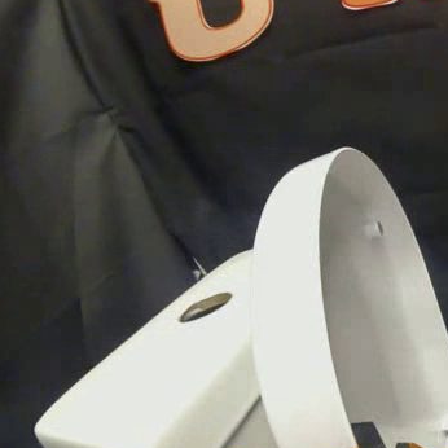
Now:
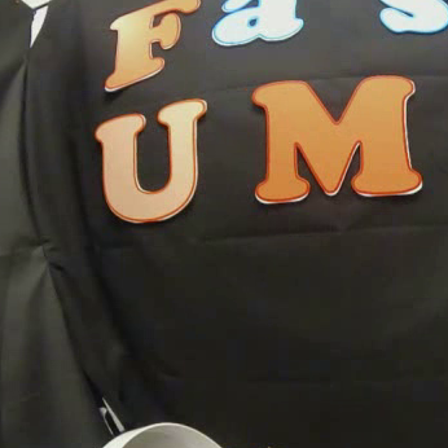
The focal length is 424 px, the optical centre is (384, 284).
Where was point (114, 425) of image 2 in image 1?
hidden
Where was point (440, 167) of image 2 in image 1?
out of view
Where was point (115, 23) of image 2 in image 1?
out of view
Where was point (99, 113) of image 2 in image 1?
out of view
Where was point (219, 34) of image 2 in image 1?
out of view
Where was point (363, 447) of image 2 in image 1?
out of view
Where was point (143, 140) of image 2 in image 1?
out of view
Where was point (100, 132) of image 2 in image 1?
out of view
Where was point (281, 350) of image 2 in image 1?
[396, 164]
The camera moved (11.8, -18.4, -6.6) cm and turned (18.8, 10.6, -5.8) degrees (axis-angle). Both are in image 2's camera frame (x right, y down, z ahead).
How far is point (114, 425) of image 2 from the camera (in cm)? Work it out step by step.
In image 1: hidden, so can't triangulate
Depth ≈ 98.6 cm
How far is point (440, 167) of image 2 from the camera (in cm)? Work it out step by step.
In image 1: out of view, so can't triangulate
Depth ≈ 95.1 cm
